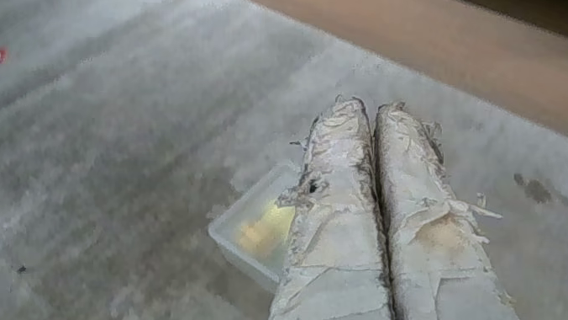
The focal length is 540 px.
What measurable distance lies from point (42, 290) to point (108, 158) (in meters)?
0.276

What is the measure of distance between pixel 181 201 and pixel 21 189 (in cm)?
30.3

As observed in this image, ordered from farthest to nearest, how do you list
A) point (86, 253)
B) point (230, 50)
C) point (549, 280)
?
point (230, 50)
point (86, 253)
point (549, 280)

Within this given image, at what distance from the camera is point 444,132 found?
0.983 metres

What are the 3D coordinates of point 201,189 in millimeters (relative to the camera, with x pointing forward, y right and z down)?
(963, -144, 50)

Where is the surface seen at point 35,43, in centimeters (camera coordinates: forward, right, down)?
(134.4, -59.7, -28.1)

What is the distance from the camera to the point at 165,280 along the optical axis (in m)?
0.845

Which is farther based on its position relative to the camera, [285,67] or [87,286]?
[285,67]

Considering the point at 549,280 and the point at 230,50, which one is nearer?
the point at 549,280

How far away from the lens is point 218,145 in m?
1.032

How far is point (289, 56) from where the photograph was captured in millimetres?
1208

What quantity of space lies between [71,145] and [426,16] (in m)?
0.837

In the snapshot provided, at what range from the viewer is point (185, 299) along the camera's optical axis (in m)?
0.818

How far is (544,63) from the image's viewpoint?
1.111 metres

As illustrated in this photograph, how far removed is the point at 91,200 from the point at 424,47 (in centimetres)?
75.7

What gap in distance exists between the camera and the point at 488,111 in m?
1.024

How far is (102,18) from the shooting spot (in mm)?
1391

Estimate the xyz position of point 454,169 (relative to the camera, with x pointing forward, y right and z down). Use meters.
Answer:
(0.932, 0.301, 0.017)

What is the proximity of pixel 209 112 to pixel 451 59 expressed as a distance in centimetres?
52.9

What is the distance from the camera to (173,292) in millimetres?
829

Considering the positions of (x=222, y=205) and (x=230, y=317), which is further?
(x=222, y=205)

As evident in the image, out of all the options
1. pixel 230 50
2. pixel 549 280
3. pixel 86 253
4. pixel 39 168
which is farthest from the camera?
pixel 230 50

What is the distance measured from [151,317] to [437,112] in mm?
627
